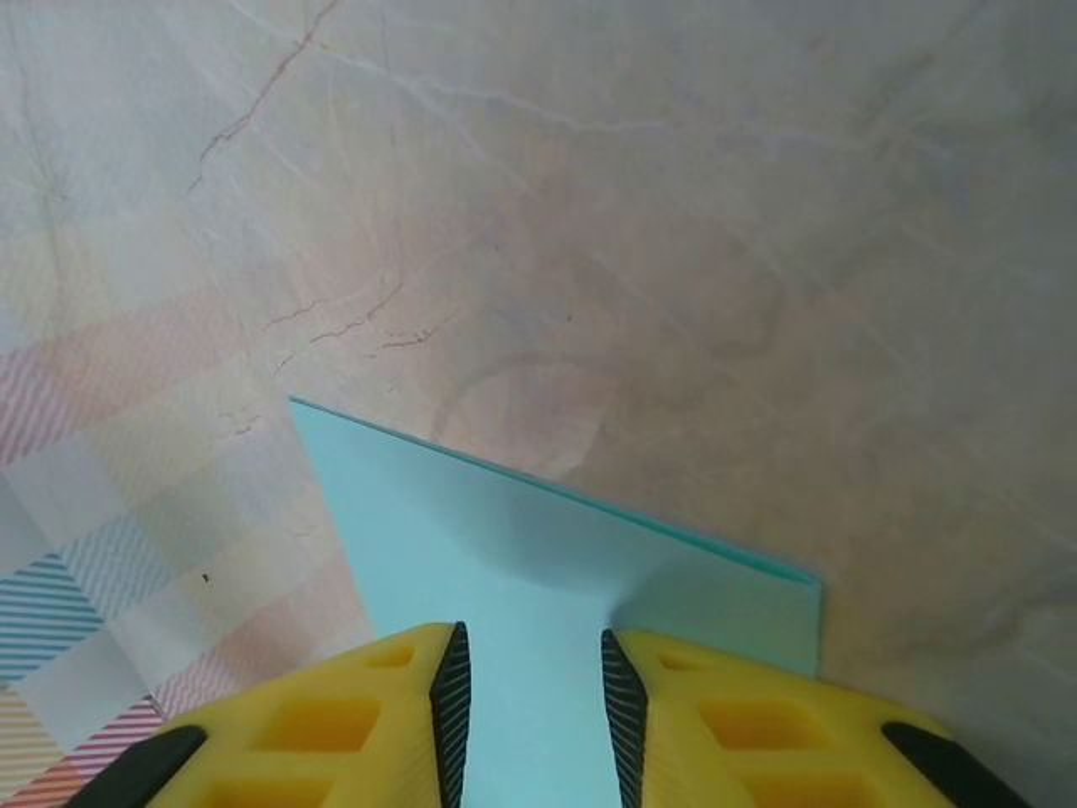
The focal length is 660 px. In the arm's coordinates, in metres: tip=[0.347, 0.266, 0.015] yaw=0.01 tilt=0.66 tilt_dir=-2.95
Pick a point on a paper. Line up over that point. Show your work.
Paper: at (455, 537)
Where the gripper would land: (568, 625)
Error right in the picture: about -0.022 m
Error up in the picture: about 0.004 m
Picture right, in the arm's axes = (cos(yaw), sin(yaw)) = (cos(0.01), sin(0.01)) = (1.000, 0.010)
Picture up, in the arm's axes = (-sin(yaw), cos(yaw)) = (-0.010, 1.000)
Move = error right * picture right + error up * picture up = -0.022 * (1.000, 0.010) + 0.004 * (-0.010, 1.000) = (-0.022, 0.004) m
New position = tip + move = (0.347, 0.266) + (-0.022, 0.004) = (0.325, 0.270) m
Distance to move = sqrt((-0.022)^2 + 0.004^2) = 0.022 m
Lined up already (within 0.02 m)? 0.022 >= 0.02, so no
